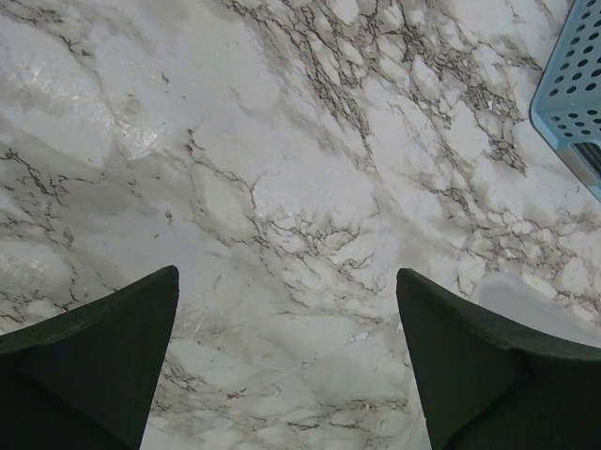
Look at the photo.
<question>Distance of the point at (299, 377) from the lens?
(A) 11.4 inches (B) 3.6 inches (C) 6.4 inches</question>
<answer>A</answer>
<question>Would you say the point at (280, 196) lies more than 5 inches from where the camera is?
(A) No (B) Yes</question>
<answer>B</answer>
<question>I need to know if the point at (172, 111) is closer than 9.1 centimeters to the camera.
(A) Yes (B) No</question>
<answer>B</answer>
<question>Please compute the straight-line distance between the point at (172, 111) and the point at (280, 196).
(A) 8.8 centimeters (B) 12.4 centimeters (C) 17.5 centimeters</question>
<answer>A</answer>
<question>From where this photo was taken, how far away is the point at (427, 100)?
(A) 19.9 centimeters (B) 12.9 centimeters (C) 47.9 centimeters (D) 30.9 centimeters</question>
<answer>D</answer>
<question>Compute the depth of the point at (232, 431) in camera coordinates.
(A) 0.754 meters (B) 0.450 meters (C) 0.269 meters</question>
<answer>C</answer>
